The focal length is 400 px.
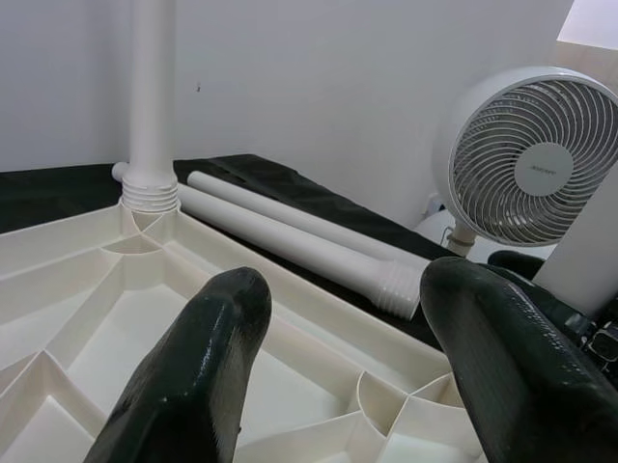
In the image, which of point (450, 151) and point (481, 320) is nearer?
point (481, 320)

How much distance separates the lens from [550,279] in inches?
9.14

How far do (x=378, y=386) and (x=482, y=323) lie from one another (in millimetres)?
185

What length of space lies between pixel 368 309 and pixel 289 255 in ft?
0.307

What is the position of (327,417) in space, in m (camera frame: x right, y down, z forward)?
(0.008, 0.109, 0.234)

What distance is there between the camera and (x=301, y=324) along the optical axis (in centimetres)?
31.0

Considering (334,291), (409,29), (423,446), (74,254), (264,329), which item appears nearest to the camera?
(264,329)

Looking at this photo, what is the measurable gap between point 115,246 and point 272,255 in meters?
0.148

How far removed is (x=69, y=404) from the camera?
0.687 ft

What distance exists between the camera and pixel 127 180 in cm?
35.1

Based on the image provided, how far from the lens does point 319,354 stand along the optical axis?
26.5cm

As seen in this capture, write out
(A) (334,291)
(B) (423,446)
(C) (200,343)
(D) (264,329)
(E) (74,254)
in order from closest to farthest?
1. (C) (200,343)
2. (D) (264,329)
3. (B) (423,446)
4. (E) (74,254)
5. (A) (334,291)

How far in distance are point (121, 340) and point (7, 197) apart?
242 millimetres

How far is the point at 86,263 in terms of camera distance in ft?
0.993

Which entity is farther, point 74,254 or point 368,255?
point 368,255

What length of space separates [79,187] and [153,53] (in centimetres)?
20.6

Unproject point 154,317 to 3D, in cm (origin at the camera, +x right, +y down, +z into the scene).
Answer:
(-11.4, 6.1, 28.4)

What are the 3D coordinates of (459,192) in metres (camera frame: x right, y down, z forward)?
(0.223, -0.062, 0.607)

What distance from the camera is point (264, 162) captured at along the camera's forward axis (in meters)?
0.699

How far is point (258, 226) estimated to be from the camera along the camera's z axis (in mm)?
404

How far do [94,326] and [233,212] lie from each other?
7.24 inches

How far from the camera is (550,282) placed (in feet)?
0.762

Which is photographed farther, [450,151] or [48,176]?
[450,151]
